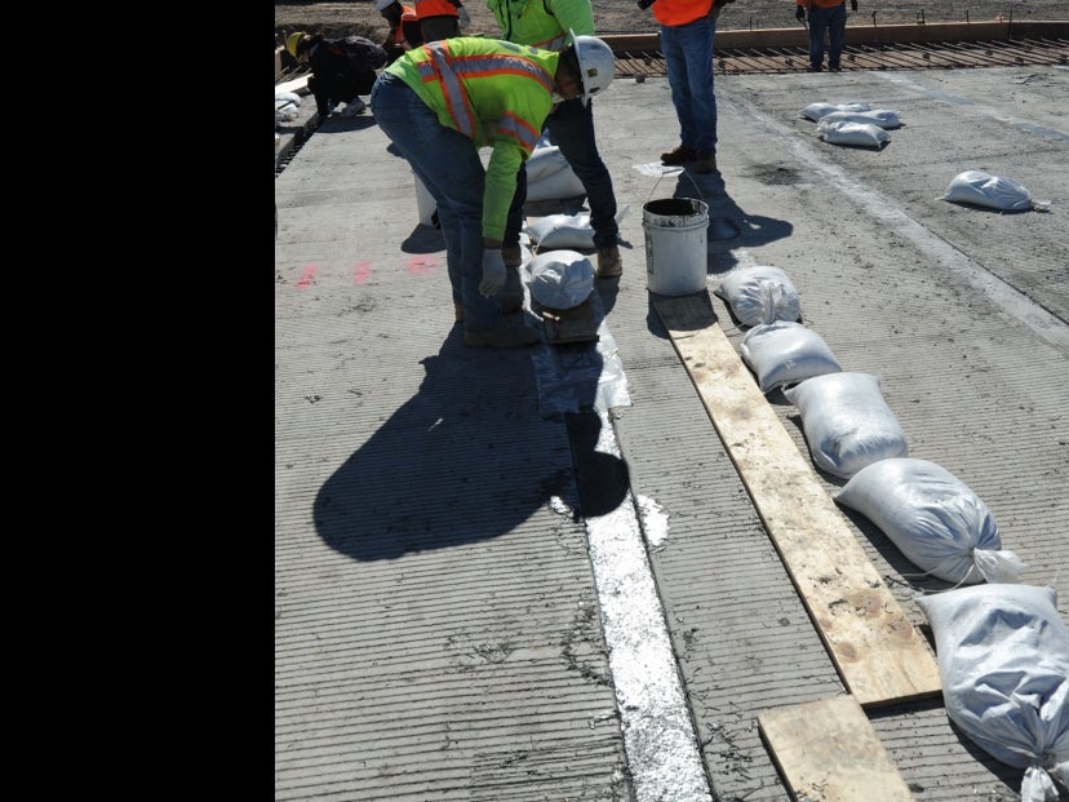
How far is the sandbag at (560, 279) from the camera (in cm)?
488.3
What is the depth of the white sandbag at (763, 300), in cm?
496.1
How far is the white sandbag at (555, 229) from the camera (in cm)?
579.7
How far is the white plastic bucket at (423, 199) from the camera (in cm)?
623.4
